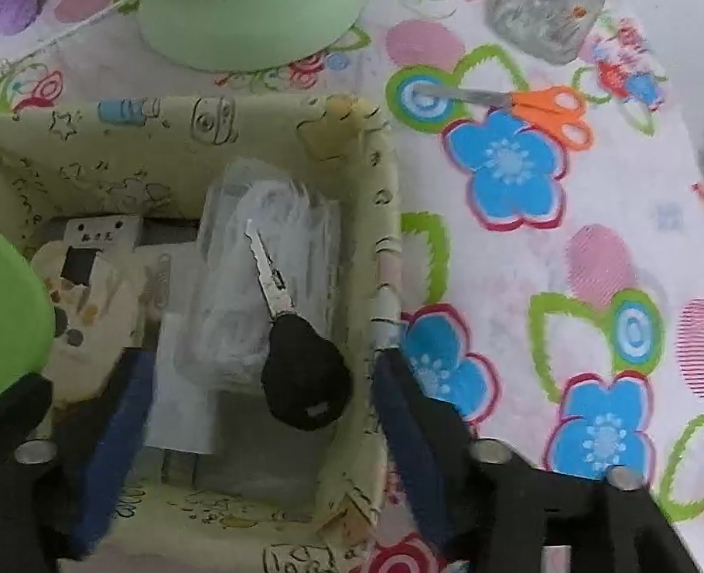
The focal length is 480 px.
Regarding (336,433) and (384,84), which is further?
(384,84)

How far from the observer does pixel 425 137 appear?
276mm

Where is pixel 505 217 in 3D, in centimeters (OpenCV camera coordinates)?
(8.9, -3.7, 26.2)

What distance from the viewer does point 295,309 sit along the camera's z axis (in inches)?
6.61

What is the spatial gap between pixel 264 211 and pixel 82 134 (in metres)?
0.082

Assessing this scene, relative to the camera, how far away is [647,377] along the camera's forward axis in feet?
0.784

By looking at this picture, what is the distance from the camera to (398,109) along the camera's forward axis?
0.281 metres

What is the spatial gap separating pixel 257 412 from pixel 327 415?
7.0cm

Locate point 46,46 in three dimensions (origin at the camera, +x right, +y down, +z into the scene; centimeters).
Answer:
(-24.0, -19.2, 28.9)

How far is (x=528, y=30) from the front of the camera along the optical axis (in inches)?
11.23

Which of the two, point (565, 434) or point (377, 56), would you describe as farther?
point (377, 56)

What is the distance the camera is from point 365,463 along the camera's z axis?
0.420 ft

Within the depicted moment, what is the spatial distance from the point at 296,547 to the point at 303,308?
0.082 metres

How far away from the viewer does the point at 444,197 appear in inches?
10.36

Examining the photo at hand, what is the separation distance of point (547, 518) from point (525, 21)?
1.037 ft

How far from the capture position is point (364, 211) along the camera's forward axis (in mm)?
166

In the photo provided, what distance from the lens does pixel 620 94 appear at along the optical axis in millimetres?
303

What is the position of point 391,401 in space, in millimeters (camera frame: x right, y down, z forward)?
(9, 26, 106)

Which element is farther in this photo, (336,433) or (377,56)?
(377,56)

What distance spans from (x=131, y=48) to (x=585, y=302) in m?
0.347

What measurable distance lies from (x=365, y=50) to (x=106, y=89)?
0.183 metres

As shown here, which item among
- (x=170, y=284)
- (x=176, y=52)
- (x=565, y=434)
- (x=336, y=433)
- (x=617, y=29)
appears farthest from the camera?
(x=617, y=29)

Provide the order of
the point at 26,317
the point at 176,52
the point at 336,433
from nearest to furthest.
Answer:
the point at 26,317 < the point at 336,433 < the point at 176,52
